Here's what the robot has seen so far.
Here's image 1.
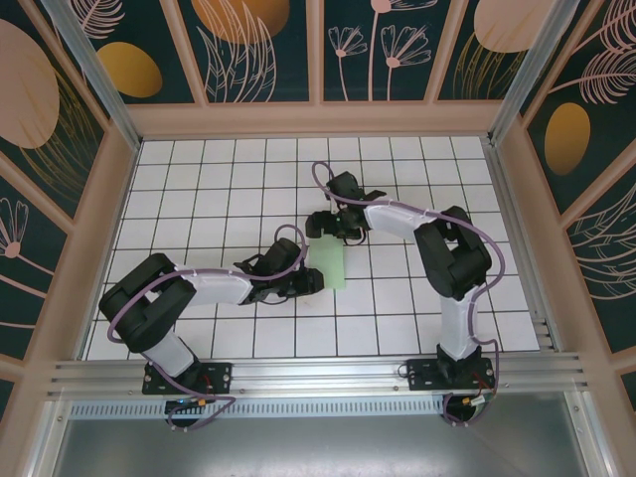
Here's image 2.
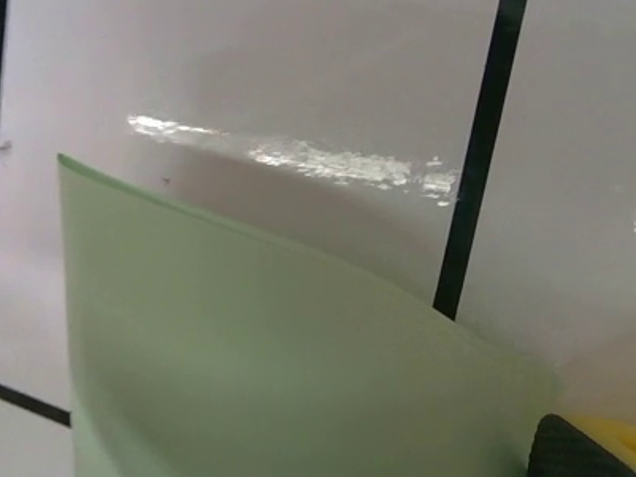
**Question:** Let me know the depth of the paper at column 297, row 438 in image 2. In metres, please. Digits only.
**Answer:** 0.118

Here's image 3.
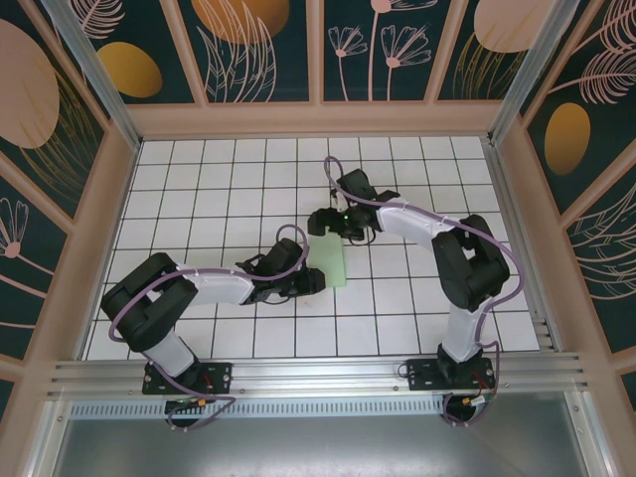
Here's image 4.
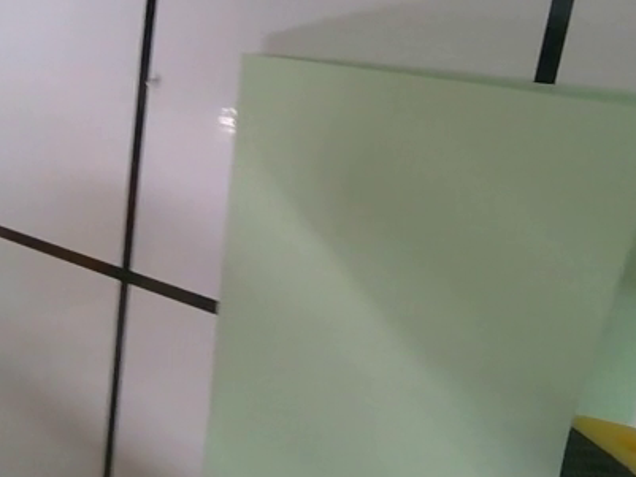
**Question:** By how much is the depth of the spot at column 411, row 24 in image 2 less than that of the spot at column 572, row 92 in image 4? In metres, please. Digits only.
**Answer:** 0.023

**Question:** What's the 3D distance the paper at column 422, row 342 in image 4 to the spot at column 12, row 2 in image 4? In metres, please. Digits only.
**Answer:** 0.157

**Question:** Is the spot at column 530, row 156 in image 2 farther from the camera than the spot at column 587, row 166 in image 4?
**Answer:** No.

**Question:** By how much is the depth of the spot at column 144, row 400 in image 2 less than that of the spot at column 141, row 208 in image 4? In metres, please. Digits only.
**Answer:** 0.048

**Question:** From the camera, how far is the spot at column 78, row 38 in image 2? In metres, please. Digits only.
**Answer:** 0.119

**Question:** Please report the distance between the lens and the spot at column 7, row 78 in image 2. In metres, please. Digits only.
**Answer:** 0.126

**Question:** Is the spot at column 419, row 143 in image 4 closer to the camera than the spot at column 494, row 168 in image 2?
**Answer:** No.

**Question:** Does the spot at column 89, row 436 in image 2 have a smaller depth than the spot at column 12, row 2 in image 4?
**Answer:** Yes.

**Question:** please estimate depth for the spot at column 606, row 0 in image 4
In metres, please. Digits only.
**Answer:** 0.120

